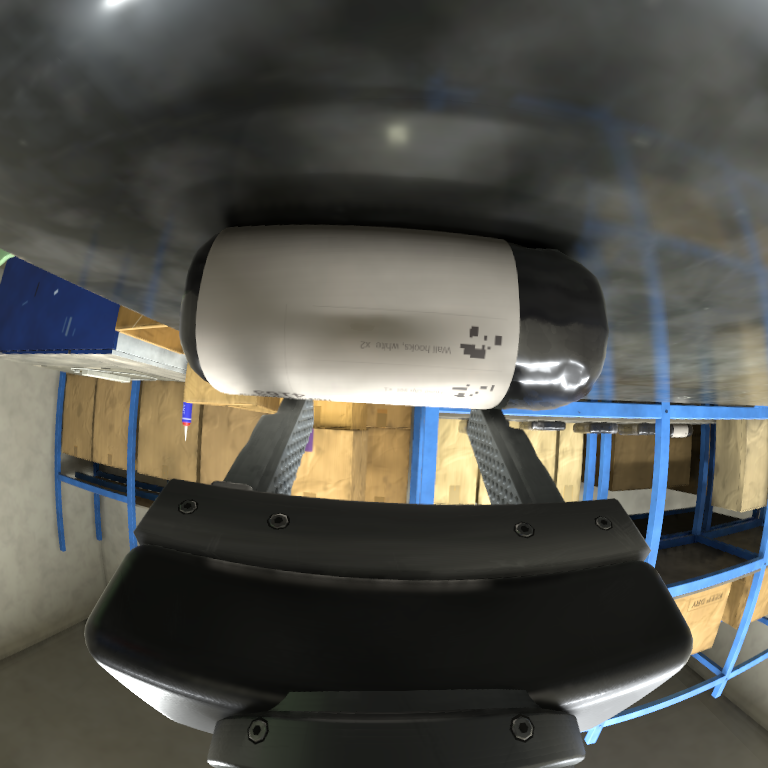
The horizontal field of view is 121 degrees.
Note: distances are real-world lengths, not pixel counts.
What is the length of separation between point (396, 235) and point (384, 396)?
0.053 meters

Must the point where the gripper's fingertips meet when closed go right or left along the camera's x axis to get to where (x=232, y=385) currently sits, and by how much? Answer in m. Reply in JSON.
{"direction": "left", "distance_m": 0.055}

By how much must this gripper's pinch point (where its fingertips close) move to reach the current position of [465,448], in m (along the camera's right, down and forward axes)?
(0.373, 0.286, 1.475)

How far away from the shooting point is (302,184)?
0.331ft

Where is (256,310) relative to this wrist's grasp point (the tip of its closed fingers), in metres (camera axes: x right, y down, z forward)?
(-0.042, -0.033, -0.061)

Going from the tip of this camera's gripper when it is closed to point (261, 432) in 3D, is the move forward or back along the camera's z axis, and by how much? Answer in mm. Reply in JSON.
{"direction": "back", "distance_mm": 44}

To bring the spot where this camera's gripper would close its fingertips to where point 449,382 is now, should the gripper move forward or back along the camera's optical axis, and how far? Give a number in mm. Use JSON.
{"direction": "back", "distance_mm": 52}

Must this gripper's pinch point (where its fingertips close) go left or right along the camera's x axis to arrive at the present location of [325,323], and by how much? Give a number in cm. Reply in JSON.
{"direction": "left", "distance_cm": 2.1}

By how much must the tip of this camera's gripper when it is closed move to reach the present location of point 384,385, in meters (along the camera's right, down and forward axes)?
(-0.004, -0.011, -0.050)

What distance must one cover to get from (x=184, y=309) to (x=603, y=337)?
5.57 inches

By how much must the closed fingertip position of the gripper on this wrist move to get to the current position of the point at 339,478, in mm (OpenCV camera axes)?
(-157, 314, 1058)

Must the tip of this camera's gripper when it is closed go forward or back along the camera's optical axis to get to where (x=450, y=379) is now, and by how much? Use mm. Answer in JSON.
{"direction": "back", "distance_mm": 53}

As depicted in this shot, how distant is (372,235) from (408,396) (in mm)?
54

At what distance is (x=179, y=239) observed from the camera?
0.132 meters

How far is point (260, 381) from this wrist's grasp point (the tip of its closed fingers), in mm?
67

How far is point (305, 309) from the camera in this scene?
0.339ft

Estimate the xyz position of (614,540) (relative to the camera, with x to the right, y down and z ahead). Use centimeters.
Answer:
(5.0, 3.4, 6.3)

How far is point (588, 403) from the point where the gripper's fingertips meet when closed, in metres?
1.037

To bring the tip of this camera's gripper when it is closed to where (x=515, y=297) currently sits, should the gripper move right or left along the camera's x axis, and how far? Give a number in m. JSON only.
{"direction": "right", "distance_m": 0.037}

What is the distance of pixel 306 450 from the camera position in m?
1.242
